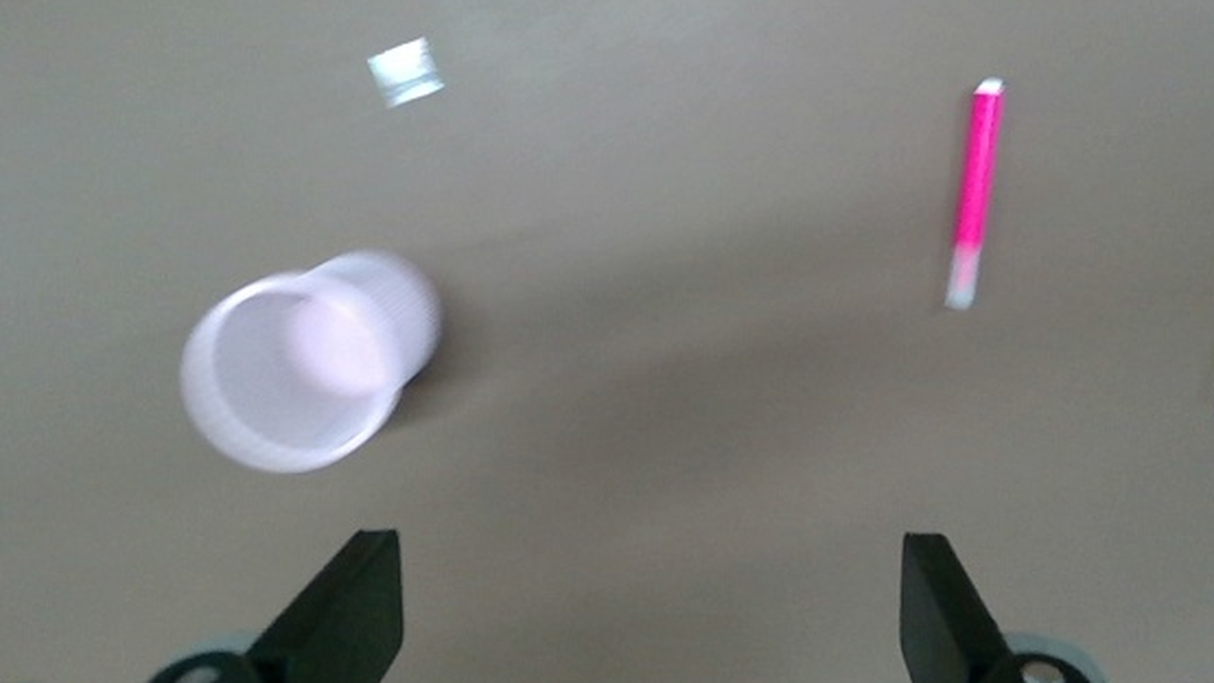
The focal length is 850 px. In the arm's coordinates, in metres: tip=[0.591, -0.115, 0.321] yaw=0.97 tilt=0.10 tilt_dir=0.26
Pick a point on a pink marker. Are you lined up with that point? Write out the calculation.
Pink marker: at (978, 165)
Going straight down, the gripper lands at: (644, 252)
Offset right in the picture: about 0.194 m
Offset up in the picture: about 0.046 m
Picture right, in the arm's axes = (cos(yaw), sin(yaw)) = (cos(0.97), sin(0.97)) = (0.565, 0.825)
Picture up, in the arm's axes = (-sin(yaw), cos(yaw)) = (-0.825, 0.565)
Move = offset right * picture right + offset up * picture up = 0.194 * (0.565, 0.825) + 0.046 * (-0.825, 0.565) = (0.072, 0.186) m
Target = tip + move = (0.591, -0.115) + (0.072, 0.186) = (0.663, 0.071) m
Distance to move = sqrt(0.072^2 + 0.186^2) = 0.199 m
Lined up (within 0.02 m)? 0.199 >= 0.02, so no
